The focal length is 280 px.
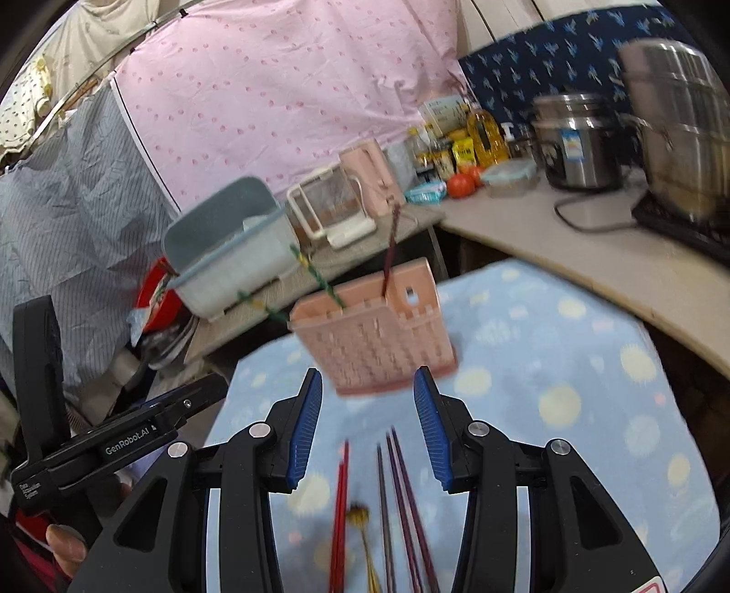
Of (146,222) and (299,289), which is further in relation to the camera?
(146,222)

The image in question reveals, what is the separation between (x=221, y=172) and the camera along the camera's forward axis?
786mm

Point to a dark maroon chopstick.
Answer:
(391, 249)

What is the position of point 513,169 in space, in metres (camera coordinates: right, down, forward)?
(0.411, -0.389, 0.652)

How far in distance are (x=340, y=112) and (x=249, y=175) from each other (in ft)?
1.340

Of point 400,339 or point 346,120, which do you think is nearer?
point 400,339

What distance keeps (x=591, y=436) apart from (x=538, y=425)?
6.5cm

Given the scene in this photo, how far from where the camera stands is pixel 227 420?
467 mm

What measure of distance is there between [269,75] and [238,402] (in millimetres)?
997

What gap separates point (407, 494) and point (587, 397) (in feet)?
0.744

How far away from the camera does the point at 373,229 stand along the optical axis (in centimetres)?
76.1

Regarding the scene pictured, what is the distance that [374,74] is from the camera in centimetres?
81.3

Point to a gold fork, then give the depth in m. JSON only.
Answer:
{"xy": [363, 538], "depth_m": 0.222}

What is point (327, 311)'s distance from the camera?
393 mm

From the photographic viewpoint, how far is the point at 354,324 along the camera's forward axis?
32.5 cm

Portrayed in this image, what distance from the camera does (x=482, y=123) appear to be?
70.6cm

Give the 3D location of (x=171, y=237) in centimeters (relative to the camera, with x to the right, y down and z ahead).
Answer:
(-61.1, -21.8, 71.2)

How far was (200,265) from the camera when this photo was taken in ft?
2.109

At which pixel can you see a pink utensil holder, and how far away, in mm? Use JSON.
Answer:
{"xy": [381, 338], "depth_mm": 333}

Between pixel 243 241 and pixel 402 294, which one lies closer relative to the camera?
pixel 402 294
